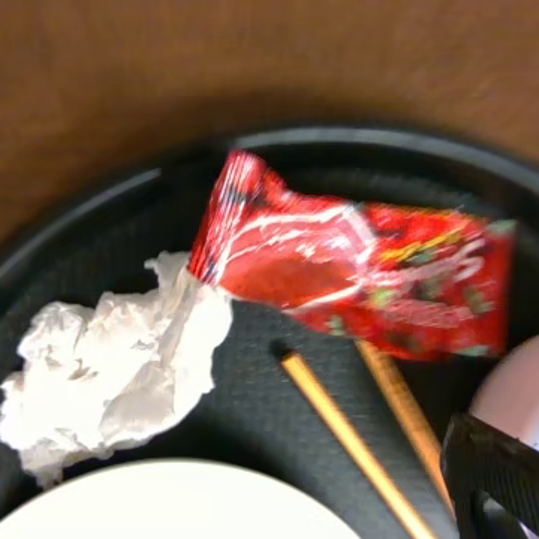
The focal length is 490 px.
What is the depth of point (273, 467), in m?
0.198
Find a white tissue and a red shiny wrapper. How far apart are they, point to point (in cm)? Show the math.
White tissue: at (111, 382), depth ≈ 17.3 cm
Red shiny wrapper: at (387, 274), depth ≈ 18.2 cm
Difference across the image ≈ 10.8 cm
Depth difference = 18.2 - 17.3 = 0.9 cm
Total distance = √(difference across the image² + depth difference²) = √(10.8² + 0.9²) = 10.8 cm
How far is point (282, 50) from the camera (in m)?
0.193
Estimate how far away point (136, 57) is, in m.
0.188
